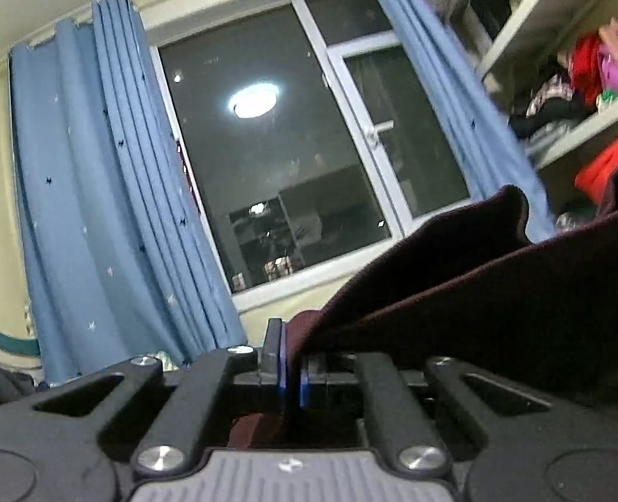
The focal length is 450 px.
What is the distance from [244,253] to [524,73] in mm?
1622

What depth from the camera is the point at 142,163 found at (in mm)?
1755

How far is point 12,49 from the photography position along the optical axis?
1.860 metres

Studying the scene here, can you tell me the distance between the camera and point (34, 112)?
1855mm

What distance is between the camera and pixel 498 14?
1.635 meters

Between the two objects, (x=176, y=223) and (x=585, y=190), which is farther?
(x=176, y=223)

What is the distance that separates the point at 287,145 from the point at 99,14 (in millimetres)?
1228

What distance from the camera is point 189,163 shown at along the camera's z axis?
6.834 ft

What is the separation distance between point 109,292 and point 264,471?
1947 millimetres

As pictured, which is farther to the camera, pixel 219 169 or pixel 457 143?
pixel 219 169

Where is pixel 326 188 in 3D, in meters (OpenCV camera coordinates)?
(0.085, -0.295, 2.077)

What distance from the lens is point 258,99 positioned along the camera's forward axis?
6.993 ft

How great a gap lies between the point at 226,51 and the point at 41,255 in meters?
1.409

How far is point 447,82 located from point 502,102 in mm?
392

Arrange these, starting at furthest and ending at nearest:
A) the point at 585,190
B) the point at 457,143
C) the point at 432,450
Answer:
the point at 457,143, the point at 585,190, the point at 432,450

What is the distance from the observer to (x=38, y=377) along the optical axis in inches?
64.39

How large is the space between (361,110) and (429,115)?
0.347 metres

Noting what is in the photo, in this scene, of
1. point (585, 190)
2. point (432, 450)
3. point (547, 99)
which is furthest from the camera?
point (547, 99)

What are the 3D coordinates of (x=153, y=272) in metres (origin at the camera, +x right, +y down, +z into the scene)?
(-0.653, 0.096, 1.788)

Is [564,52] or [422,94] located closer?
[564,52]

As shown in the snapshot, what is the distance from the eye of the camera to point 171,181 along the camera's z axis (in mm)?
1741

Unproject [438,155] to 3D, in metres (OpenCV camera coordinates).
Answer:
(0.631, -0.453, 2.047)

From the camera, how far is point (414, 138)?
2.061m
